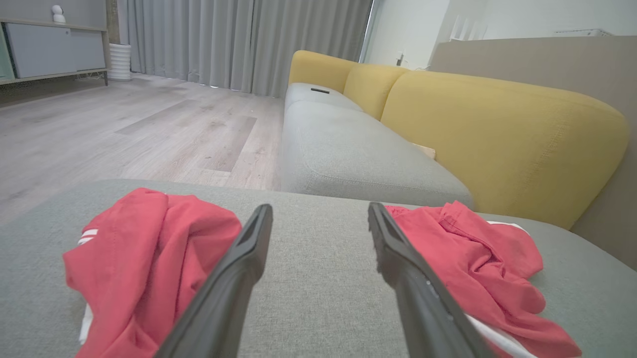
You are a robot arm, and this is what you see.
> What's the distance to the point at column 465, row 130 from the camera position, in centimetres?
88.2 cm
> Depth estimate for the yellow backrest at column 497, row 134, please. Use centimetres.
74.6 cm
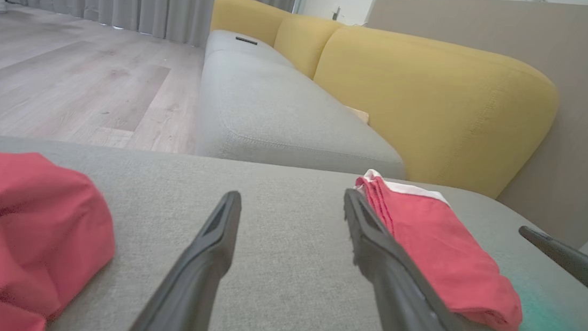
> What's the distance to the wooden floor at column 55, row 78 from the camera position, in centimetres?
130.0 cm
> Depth estimate for the yellow backrest at column 430, row 89, please. Use centimetres.
79.0 cm
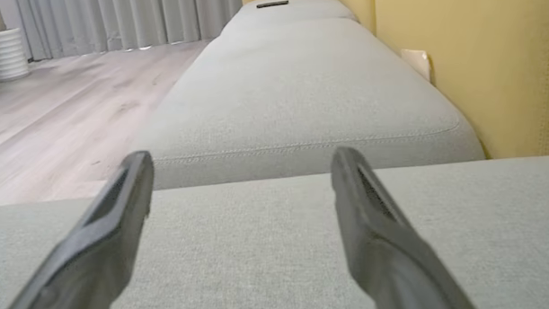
> What's the distance to the point at column 461, row 222 from the camera position, in centimetres?
36.3 cm
> Depth estimate for the point at column 40, row 110, please. Use centimetres.
224.5 cm
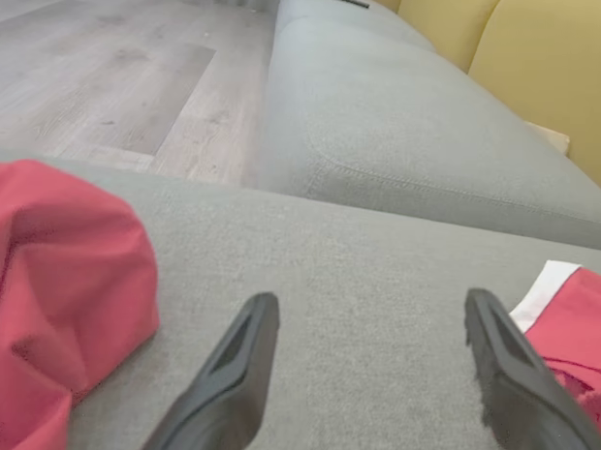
> What's the distance to the grey sofa seat at column 407, row 127 from the camera position, in centimetres?
69.7 cm
> Depth estimate for the point at column 52, row 308, please. Use centimetres.
18.5 cm
